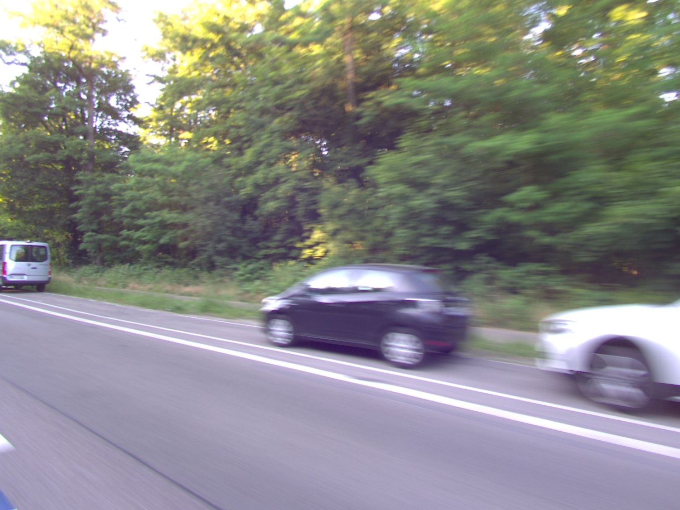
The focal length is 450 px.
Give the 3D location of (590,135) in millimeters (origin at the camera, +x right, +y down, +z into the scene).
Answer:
(6019, -2803, 10986)

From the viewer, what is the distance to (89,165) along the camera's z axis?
3047cm

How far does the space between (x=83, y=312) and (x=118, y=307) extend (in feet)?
6.21

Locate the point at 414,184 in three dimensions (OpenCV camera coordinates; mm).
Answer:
(2656, -2438, 16067)

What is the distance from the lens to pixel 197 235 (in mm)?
23692

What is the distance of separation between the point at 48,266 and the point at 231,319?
536 inches

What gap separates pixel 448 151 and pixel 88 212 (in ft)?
82.3

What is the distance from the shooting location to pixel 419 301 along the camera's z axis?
6.54m

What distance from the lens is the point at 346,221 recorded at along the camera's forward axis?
54.8 ft

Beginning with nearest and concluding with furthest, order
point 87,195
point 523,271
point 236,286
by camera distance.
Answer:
1. point 523,271
2. point 236,286
3. point 87,195

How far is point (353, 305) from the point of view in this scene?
22.9 ft

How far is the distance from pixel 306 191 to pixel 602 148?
9.93 meters

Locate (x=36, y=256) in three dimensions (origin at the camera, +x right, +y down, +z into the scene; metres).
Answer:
(-14.09, 0.07, 20.65)

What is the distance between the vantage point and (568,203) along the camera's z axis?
11.3 metres

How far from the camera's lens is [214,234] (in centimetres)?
2001

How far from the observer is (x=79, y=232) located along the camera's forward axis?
33.0 meters

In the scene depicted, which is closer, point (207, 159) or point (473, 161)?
point (473, 161)

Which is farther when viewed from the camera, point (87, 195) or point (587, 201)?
point (87, 195)

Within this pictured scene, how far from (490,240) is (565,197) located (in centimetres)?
306

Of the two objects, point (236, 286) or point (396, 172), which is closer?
point (396, 172)

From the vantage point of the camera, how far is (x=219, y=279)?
21034 millimetres

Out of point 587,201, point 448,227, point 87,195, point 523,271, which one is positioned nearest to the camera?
point 587,201

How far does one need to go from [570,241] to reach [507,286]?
1.89 metres
